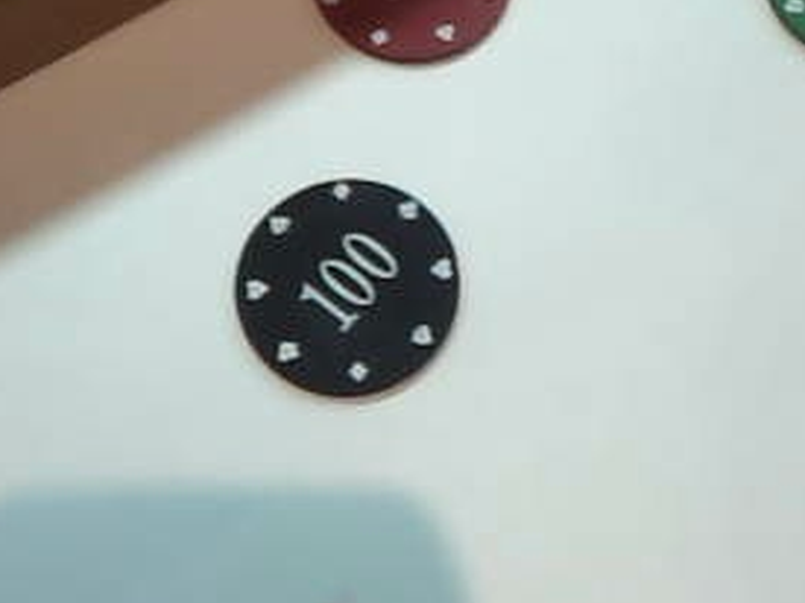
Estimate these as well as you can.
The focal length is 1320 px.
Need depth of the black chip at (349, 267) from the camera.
Approx. 0.228 meters.
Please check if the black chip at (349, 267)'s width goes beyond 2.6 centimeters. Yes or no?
Yes.
